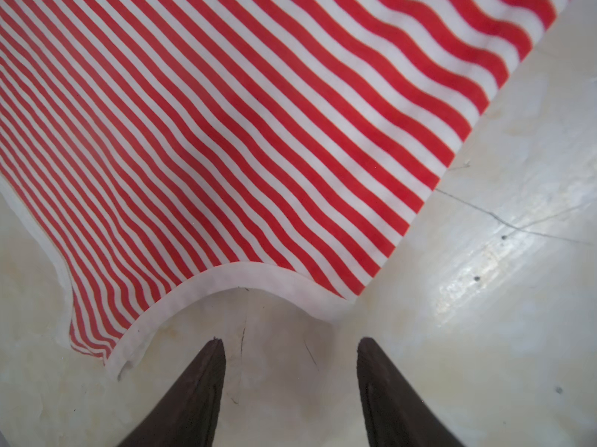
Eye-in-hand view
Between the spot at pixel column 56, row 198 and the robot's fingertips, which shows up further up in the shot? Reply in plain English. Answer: In the shot, the spot at pixel column 56, row 198 appears further up.
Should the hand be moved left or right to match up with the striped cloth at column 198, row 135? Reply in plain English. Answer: To center on the striped cloth at column 198, row 135, the arm must translate left.
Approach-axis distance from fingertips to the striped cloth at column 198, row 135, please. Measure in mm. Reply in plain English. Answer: Along the tool axis, the striped cloth at column 198, row 135 sits beyond the tool tip by 77 mm.
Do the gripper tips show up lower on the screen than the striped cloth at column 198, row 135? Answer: Yes.
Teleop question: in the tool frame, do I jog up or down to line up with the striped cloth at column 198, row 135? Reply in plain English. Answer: To aim directly at the striped cloth at column 198, row 135, the end effector must shift, in its own frame, up.
